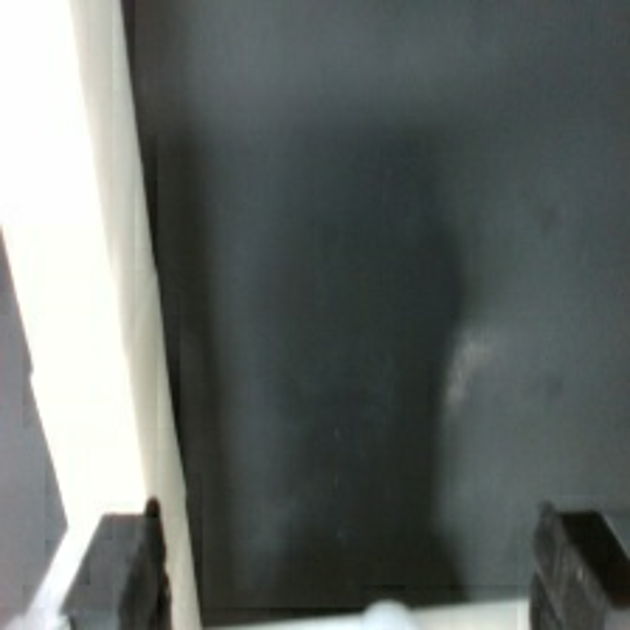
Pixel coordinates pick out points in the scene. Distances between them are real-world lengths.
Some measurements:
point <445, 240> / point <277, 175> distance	5.3 centimeters
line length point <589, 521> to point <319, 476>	9.4 centimeters
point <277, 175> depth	12.8 centimeters
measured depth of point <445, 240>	13.7 centimeters
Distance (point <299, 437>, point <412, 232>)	5.5 centimeters
